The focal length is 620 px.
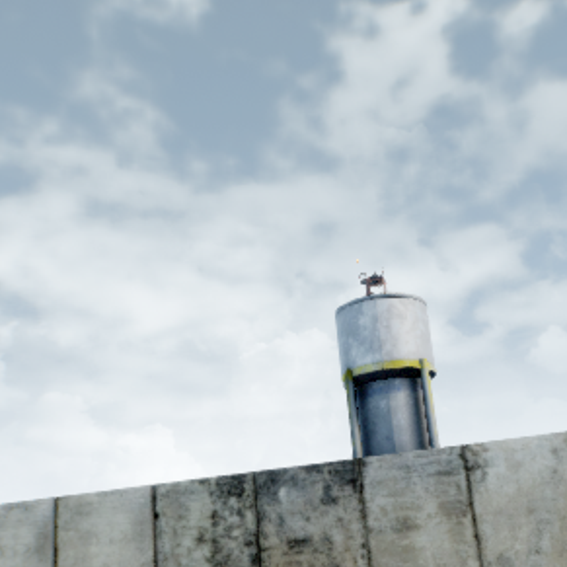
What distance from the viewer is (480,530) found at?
20.5 feet

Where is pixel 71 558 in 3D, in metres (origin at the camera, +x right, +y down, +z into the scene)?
(-2.46, 3.27, 7.33)

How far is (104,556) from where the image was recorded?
7232mm

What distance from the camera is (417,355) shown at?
25.2 meters

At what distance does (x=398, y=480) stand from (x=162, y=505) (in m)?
2.79

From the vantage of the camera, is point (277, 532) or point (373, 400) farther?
point (373, 400)

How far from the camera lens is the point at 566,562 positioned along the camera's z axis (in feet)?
19.4

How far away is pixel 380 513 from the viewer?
660 cm

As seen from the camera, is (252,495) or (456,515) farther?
(252,495)

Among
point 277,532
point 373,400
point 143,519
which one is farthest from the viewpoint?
point 373,400

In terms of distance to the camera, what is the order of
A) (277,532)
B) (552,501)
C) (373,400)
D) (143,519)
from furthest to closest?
(373,400) > (143,519) > (277,532) > (552,501)

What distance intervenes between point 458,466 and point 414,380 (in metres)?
19.1

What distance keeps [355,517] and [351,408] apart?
18685 mm

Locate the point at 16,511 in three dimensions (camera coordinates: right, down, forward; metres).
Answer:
(-3.18, 2.82, 7.73)

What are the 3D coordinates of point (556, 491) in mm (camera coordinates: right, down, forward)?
(2972, 2288, 6202)

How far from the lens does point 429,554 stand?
20.7 ft

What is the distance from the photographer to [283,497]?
6954mm

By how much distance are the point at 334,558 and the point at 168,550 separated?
6.37 ft

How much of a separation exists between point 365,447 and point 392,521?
18.9 meters

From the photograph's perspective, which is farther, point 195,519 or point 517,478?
point 195,519

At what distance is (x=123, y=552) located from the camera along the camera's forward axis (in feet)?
23.6

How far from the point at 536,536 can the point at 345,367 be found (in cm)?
2010

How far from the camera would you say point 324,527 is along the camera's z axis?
6705 millimetres
